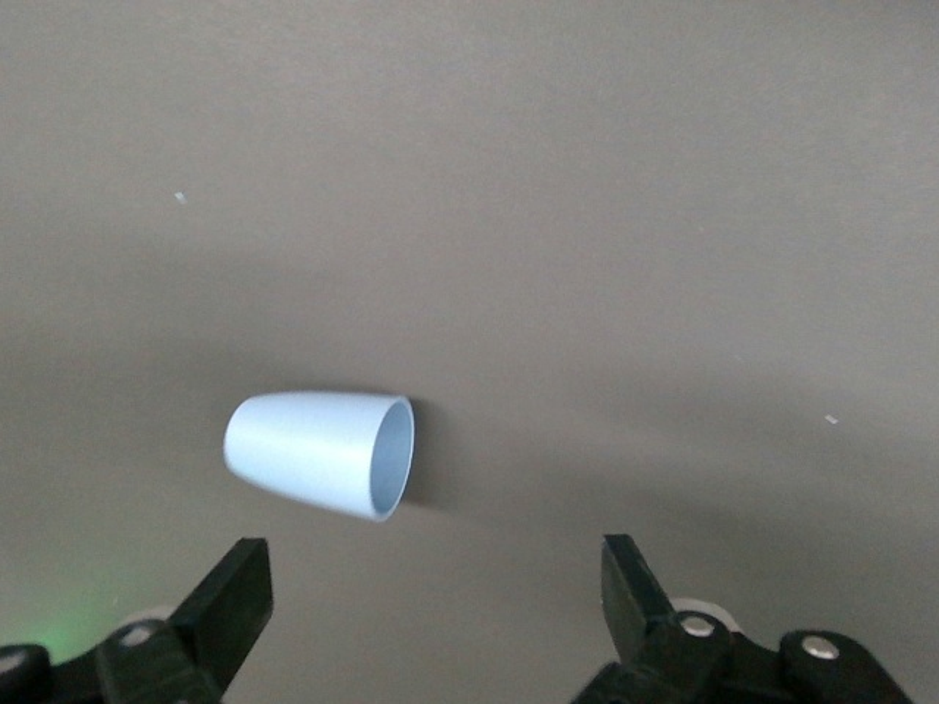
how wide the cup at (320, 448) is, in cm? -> 6.9
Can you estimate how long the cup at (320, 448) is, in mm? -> 119
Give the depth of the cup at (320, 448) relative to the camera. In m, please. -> 0.342
